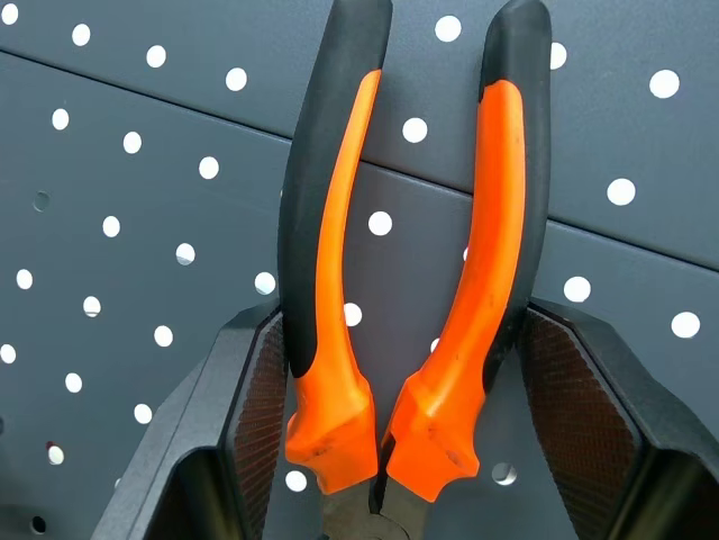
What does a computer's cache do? It keeps frequently used data close at hand so it can be accessed faster.
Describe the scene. A hand tool with two orange and black handles is in front of a dark grey panel dotted with round holes. Its metal head points toward the bottom of the photo. Two dark gripper fingers with textured reddish-brown pads sit on either side of it.
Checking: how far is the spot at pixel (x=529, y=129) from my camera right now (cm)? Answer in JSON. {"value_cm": 8.8}
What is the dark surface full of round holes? A grey pegboard-like panel
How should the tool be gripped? Squeeze gently across both handles
